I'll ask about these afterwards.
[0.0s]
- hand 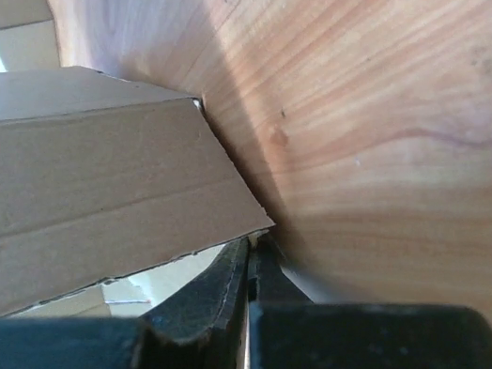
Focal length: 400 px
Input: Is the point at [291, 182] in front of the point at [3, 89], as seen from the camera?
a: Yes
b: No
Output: a
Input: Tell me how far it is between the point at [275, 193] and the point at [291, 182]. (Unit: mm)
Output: 13 millimeters
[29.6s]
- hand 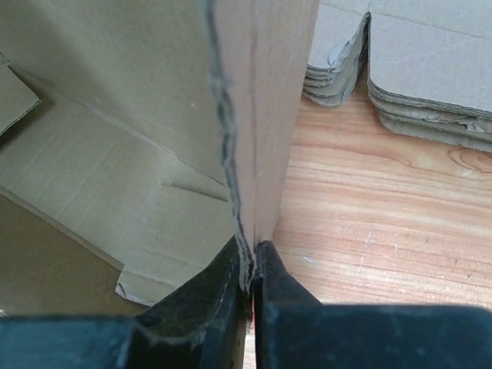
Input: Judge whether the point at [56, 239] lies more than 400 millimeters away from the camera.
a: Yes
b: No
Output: b
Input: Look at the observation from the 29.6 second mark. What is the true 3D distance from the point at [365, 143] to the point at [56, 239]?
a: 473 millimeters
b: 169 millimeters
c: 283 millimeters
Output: b
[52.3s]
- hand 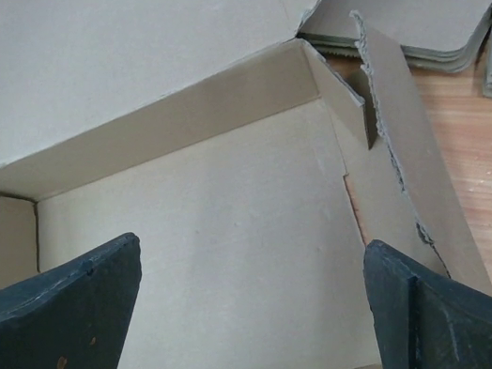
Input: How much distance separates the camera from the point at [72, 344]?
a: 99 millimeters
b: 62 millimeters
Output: a
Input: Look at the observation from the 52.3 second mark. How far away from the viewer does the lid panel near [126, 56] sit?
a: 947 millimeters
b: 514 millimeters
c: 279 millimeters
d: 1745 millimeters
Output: c
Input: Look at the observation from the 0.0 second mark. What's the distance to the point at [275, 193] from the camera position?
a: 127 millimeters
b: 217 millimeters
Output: a
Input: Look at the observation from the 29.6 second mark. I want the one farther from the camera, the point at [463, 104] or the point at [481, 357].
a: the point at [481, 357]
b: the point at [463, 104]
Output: b
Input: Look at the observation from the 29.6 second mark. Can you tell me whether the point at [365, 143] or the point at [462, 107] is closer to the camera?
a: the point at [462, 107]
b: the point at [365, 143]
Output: a
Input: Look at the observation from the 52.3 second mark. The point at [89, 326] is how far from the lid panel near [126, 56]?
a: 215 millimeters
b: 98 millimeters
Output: a
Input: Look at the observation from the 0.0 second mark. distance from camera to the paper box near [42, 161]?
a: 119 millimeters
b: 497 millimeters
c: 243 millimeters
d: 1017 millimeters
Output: a
